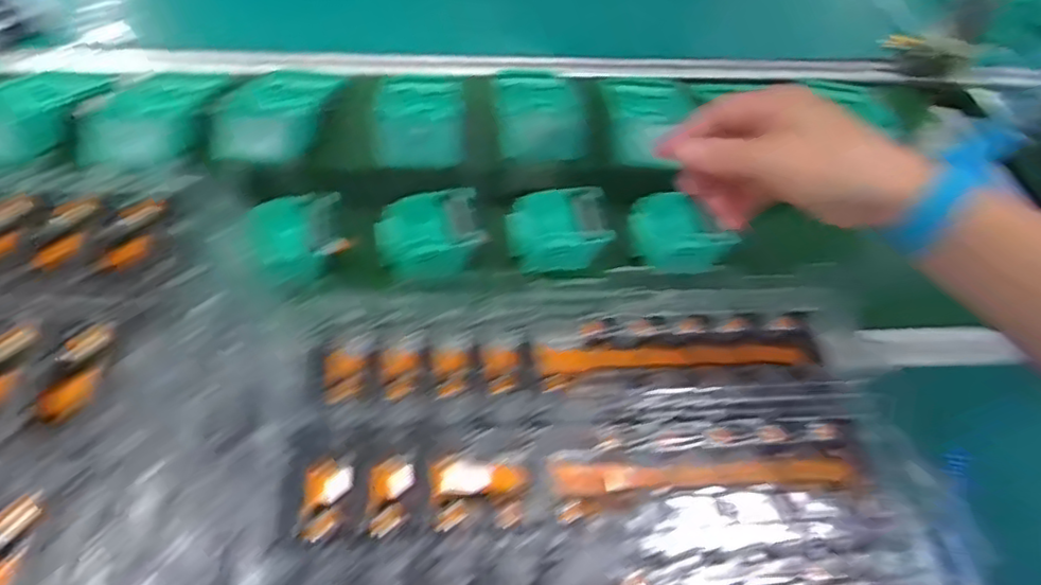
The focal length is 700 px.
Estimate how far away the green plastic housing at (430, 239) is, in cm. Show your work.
Edges: (374, 235), (487, 235)
Real size ≈ 10.3 cm
Size in pixels = 487 − 374 = 113 px
Depth = focal length × real size ÷ size in pixels = 700 × 10.3 ÷ 113 = 63.8 cm
